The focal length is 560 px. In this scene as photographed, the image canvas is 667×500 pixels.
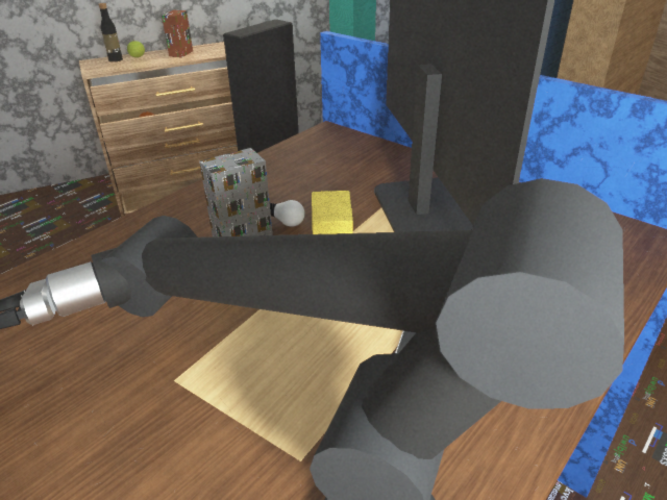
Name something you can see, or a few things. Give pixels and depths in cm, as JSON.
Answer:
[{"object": "bulb", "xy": [288, 213], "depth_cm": 103.6}, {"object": "sponge", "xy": [331, 213], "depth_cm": 103.6}, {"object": "box", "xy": [237, 194], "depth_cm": 95.1}, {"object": "monitor", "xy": [461, 103], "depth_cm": 86.3}]

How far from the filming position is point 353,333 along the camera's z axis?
82.7 cm

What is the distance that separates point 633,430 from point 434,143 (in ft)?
4.002

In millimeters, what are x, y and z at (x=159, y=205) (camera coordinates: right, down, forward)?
(-354, -90, 1141)

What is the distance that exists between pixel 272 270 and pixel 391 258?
0.454 ft

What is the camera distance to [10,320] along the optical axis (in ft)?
2.113

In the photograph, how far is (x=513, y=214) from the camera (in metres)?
0.332

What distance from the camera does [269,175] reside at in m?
1.240

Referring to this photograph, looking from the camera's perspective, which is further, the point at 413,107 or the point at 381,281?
the point at 413,107

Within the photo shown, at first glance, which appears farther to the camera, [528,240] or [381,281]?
[381,281]

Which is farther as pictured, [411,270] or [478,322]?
[411,270]

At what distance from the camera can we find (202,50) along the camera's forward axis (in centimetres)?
254.9

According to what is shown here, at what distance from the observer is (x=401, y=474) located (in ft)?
1.348

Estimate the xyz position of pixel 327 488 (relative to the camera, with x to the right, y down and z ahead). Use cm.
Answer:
(-0.5, 19.6, 46.1)

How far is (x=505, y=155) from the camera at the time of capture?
0.737 metres

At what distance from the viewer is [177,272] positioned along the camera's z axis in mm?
626

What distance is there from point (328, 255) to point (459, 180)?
1.734 ft

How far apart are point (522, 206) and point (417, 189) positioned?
2.365 feet
